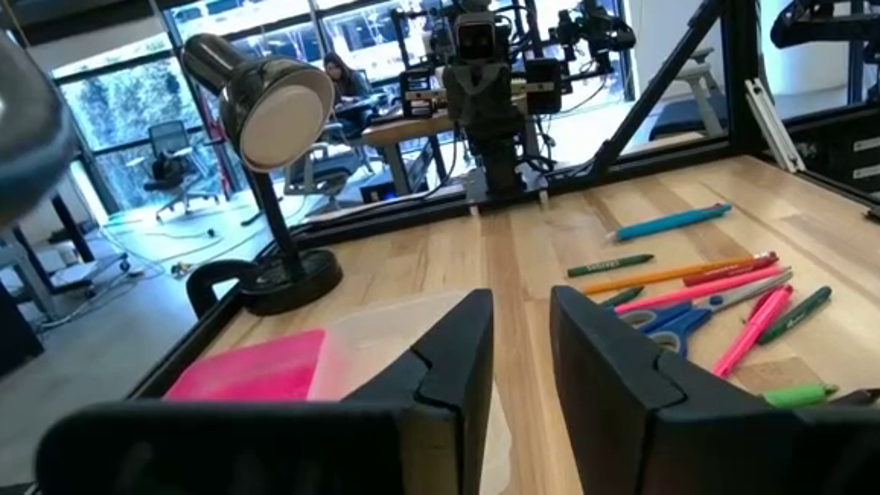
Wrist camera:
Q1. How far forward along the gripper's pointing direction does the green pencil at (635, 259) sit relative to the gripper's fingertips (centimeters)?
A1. About 36.2 cm, forward only.

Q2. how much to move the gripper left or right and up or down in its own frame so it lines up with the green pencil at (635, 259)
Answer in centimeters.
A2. The gripper should go 14.7 cm right and 14.7 cm down.

